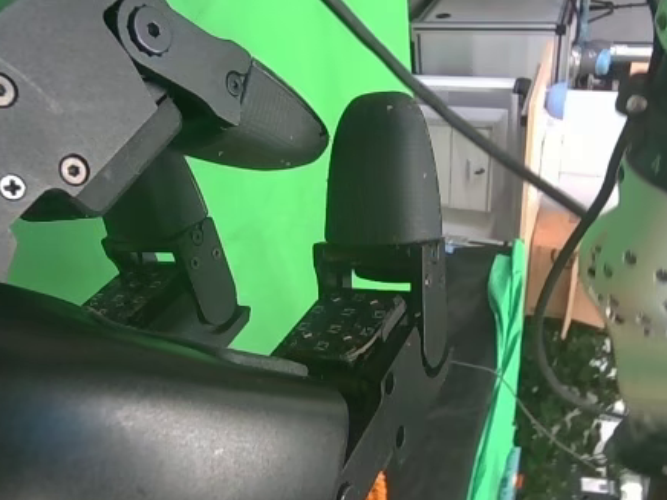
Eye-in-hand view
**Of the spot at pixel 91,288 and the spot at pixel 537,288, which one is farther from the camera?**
the spot at pixel 537,288

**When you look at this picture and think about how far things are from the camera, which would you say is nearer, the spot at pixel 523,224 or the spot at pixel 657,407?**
the spot at pixel 657,407

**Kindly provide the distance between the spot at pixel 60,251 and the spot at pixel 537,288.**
235 centimeters

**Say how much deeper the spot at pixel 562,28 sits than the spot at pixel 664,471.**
205 centimeters

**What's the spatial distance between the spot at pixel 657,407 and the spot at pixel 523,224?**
193 centimeters

